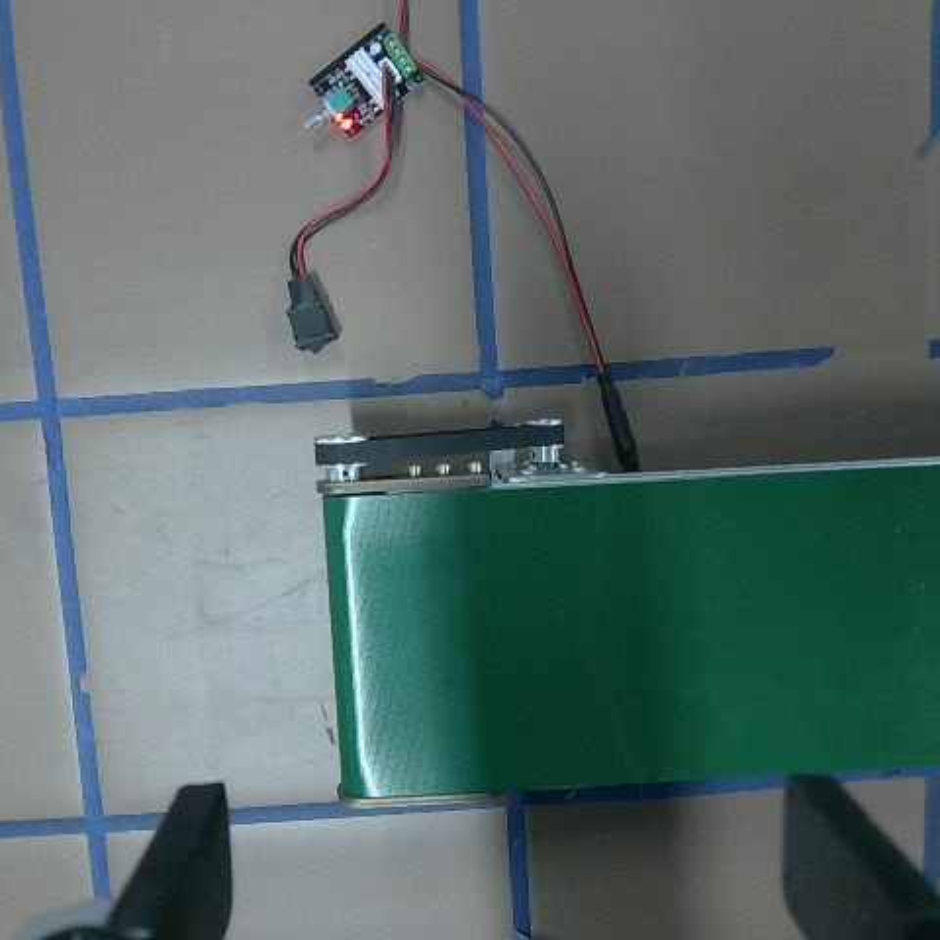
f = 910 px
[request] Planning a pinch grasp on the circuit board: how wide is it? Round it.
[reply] 3 centimeters wide.
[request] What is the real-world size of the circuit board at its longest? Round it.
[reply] Around 5 centimeters long.
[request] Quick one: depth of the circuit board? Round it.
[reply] Maybe 47 centimeters.
